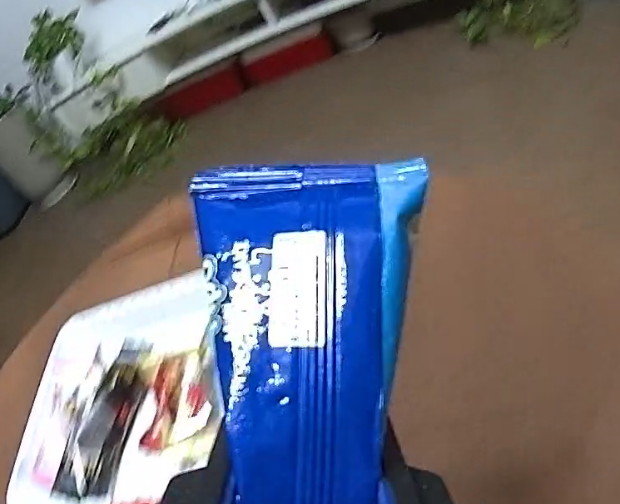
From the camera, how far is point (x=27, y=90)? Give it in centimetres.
~183.7 centimetres
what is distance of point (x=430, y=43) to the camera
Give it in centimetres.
~163.6 centimetres
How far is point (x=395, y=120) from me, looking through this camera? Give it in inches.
~54.4 inches
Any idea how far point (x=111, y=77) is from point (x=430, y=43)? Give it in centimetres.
~116.4 centimetres
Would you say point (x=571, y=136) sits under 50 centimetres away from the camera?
no
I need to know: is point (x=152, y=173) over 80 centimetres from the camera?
yes
